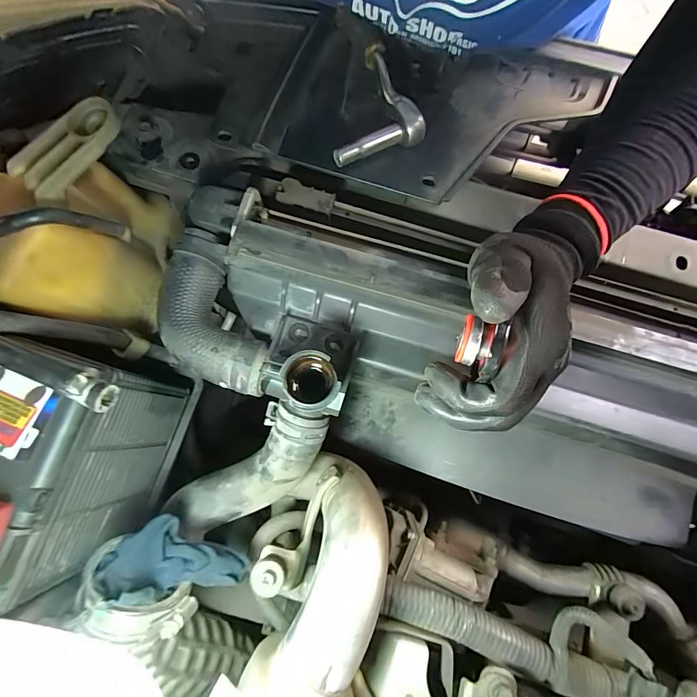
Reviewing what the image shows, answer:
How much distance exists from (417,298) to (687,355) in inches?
8.14

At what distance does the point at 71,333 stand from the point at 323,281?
0.204 meters

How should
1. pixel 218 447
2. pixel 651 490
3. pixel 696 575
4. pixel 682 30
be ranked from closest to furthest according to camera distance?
pixel 682 30 < pixel 651 490 < pixel 696 575 < pixel 218 447

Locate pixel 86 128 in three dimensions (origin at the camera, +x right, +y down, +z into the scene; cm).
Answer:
(-19.1, -16.0, 28.1)

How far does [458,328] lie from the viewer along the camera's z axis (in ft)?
1.006

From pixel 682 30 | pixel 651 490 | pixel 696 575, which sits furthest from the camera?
pixel 696 575

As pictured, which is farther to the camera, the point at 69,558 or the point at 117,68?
the point at 117,68

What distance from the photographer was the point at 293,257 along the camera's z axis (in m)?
0.306

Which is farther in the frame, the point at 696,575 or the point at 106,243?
the point at 696,575

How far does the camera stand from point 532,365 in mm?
209

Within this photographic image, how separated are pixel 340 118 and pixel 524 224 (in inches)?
8.28

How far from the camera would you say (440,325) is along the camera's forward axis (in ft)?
1.018

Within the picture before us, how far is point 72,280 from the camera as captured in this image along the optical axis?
1.004ft

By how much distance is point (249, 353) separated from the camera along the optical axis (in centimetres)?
30.0

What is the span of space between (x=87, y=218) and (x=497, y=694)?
0.448m

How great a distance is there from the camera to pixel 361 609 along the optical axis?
9.54 inches

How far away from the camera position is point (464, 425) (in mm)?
237

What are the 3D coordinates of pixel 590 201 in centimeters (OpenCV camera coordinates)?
(15.2, -9.2, 24.3)

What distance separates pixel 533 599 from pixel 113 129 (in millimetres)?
606

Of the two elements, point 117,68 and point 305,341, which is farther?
point 117,68

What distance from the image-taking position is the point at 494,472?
352mm

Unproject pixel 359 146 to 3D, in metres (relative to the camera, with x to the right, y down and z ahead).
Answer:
(0.009, -0.175, 0.335)

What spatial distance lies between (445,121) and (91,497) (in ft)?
1.489
